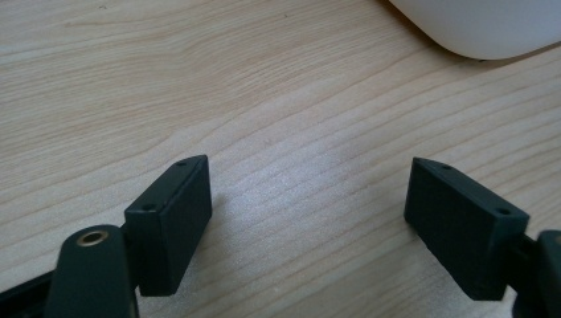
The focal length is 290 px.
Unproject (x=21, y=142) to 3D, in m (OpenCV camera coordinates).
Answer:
(-0.108, -0.007, 0.119)

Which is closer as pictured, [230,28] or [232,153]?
[232,153]

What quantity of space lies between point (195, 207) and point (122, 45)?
11.3 cm

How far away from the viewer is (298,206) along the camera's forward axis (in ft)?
0.351

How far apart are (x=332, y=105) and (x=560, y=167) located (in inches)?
3.73

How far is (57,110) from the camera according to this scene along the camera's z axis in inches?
4.98

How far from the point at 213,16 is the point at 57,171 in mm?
108

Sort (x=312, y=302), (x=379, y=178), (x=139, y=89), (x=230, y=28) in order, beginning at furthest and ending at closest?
1. (x=230, y=28)
2. (x=139, y=89)
3. (x=379, y=178)
4. (x=312, y=302)

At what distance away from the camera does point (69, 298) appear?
48 mm

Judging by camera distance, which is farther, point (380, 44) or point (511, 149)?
point (380, 44)

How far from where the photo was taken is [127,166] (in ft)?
0.375

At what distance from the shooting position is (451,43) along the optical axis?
13.4 cm

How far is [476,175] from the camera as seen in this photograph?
0.373 feet

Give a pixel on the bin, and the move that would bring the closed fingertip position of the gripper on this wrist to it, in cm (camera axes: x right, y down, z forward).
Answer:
[483, 31], offset (7.7, -6.2, 0.8)

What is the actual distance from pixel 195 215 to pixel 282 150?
49 millimetres

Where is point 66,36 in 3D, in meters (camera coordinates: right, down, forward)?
(-0.112, -0.065, 0.150)

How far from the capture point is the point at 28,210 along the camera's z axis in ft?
0.345

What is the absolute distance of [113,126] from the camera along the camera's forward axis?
12.3 cm
